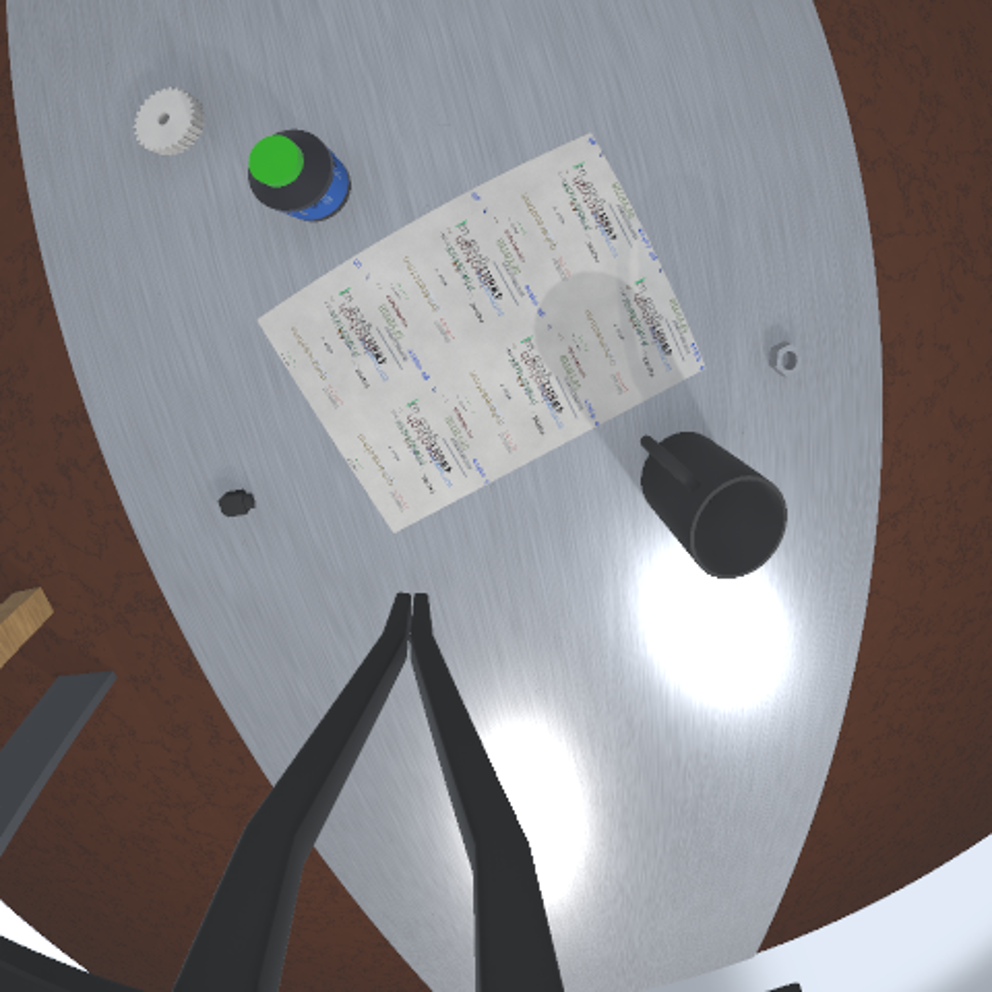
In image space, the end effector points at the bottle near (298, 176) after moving up.
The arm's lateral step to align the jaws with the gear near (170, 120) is 203 mm left.
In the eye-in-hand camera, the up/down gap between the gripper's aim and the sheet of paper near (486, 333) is 52 mm up.
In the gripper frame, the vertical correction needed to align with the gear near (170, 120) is 236 mm up.
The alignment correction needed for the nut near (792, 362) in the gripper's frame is 303 mm right and 45 mm up.
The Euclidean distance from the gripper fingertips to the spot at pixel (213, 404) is 351 mm.
